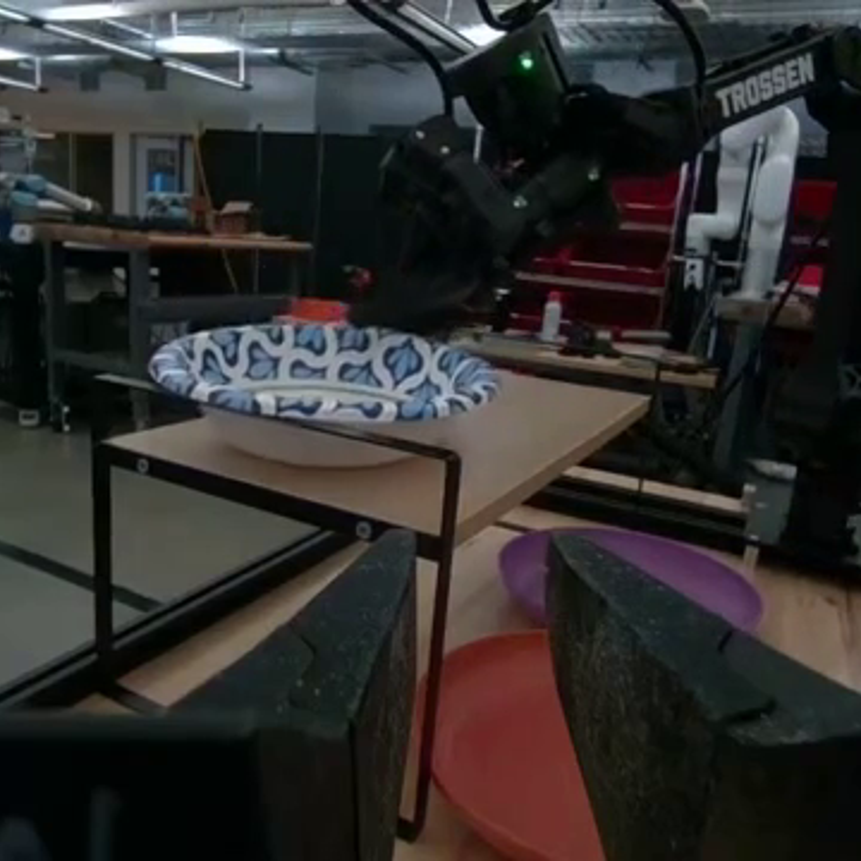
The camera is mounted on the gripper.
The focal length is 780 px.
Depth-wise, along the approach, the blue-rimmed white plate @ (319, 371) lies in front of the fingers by 373 mm.
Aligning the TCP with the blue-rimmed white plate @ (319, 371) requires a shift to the left.
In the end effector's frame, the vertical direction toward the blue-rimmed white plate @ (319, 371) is down.
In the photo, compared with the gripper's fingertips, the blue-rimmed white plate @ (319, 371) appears higher.
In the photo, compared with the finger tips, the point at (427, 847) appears lower.
